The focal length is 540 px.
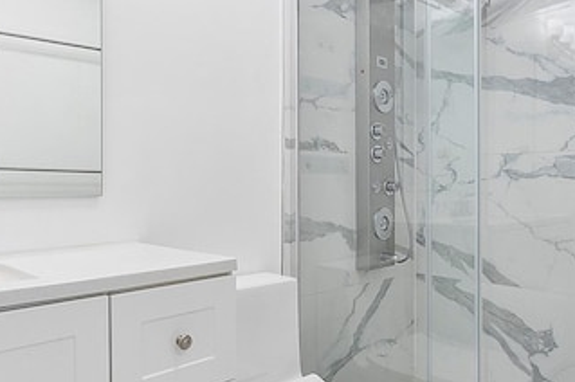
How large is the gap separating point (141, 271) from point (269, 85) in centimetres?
114

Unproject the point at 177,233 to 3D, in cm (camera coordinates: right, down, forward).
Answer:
(-35, 13, 168)

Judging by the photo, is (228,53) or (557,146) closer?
(228,53)

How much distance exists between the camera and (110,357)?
3.19 ft

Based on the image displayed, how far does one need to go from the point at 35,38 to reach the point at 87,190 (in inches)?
16.4

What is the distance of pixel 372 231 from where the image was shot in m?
2.12

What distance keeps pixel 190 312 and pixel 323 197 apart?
1.07 meters

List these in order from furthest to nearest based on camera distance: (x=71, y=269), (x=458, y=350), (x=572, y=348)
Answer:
(x=572, y=348)
(x=458, y=350)
(x=71, y=269)

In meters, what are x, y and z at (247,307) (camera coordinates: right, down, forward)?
(-0.12, 0.35, 1.62)

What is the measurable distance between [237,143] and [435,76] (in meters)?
0.72

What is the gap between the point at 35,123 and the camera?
4.58 ft

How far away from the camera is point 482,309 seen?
1.82 meters

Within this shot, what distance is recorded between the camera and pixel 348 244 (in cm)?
213

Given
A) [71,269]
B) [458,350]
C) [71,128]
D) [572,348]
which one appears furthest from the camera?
[572,348]

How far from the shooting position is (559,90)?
7.35ft

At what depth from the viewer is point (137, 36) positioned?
1.59 meters

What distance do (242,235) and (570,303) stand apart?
1.36 m

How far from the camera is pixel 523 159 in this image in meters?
2.31

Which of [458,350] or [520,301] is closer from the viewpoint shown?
[458,350]

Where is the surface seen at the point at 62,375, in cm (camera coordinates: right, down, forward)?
(-38, 31, 91)

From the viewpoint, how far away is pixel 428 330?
6.37 ft

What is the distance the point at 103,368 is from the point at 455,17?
60.0 inches

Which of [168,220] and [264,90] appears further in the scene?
[264,90]
